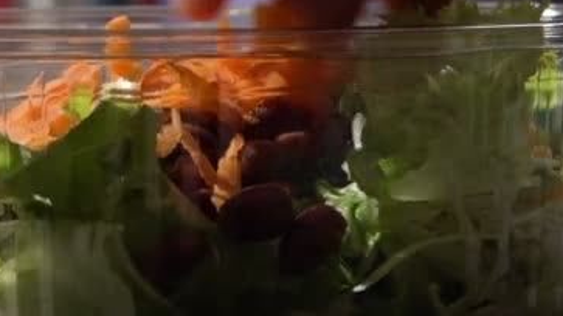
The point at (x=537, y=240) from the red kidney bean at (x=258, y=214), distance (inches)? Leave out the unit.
2.5
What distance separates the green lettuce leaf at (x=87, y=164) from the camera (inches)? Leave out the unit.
15.9
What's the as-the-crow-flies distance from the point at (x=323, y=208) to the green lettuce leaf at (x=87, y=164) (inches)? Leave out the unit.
1.9
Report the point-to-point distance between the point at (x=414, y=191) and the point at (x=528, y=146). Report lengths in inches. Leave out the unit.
1.1
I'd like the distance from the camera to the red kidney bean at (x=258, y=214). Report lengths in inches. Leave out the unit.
16.0
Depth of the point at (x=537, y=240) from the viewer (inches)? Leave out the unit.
16.9
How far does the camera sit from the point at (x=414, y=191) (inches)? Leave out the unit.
16.5
